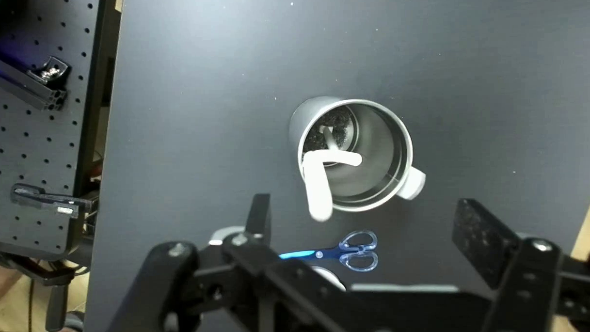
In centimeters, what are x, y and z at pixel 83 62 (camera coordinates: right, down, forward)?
(-27.2, -13.3, 46.2)

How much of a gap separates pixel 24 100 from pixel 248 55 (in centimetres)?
28.0

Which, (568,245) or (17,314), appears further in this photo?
(17,314)

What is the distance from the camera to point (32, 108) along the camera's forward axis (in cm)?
47.0

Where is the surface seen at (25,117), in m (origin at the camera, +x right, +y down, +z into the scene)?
(-0.354, -0.064, 0.472)

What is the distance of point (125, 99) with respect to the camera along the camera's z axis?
0.475 metres

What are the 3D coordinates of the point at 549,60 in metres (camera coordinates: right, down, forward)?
(0.342, -0.142, 0.477)

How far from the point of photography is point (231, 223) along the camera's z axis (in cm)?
50.8

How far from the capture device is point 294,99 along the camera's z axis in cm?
47.9

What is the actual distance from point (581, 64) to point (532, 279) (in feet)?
1.747

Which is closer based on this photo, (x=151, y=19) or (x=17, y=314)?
(x=151, y=19)

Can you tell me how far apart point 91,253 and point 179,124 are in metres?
0.269

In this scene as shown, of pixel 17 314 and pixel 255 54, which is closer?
pixel 255 54

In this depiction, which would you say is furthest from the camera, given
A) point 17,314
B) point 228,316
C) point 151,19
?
point 17,314

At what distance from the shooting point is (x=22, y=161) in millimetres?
482

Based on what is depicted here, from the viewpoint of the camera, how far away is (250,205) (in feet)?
1.654

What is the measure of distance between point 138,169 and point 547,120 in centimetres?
56.8

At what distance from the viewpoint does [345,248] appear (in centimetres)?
51.7

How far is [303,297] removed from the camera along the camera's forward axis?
0.083 meters

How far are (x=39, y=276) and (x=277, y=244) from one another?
0.337 metres

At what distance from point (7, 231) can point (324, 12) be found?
1.726 ft

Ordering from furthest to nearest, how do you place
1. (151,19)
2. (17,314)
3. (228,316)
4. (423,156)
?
(17,314), (228,316), (423,156), (151,19)

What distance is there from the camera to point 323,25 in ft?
1.519
